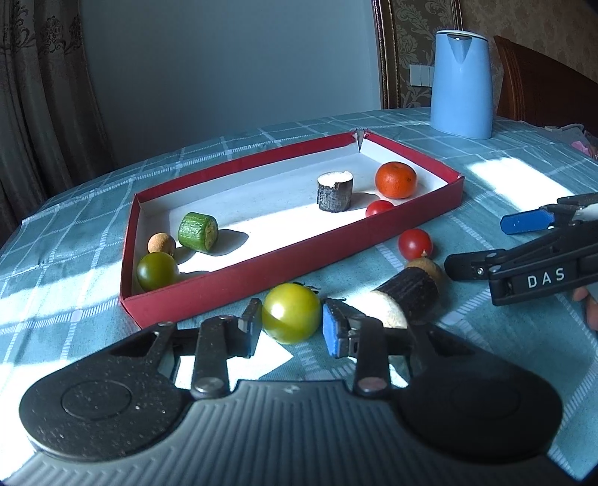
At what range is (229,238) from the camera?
24.7 cm

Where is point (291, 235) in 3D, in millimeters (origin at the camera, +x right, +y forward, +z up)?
(0, 243, 1)

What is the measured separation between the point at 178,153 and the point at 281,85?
2.159 feet

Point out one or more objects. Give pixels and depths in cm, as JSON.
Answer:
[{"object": "red tomato", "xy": [415, 244], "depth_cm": 18.9}]

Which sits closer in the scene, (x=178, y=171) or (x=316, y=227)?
(x=316, y=227)

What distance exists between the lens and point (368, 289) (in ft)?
0.605

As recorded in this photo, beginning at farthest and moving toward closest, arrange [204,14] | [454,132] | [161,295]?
[204,14], [454,132], [161,295]

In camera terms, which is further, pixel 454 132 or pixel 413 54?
pixel 413 54

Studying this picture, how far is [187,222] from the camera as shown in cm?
22.4

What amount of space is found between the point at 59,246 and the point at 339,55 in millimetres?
1097

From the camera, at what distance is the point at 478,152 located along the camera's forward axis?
386 mm

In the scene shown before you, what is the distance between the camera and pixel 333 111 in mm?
1067

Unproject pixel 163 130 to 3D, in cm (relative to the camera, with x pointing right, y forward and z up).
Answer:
(-56.1, 105.8, 46.5)

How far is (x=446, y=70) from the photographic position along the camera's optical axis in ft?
1.402

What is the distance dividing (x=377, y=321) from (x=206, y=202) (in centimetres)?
26.2

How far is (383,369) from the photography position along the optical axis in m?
0.066

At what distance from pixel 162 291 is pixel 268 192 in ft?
0.614

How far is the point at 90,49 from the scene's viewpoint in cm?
77.5
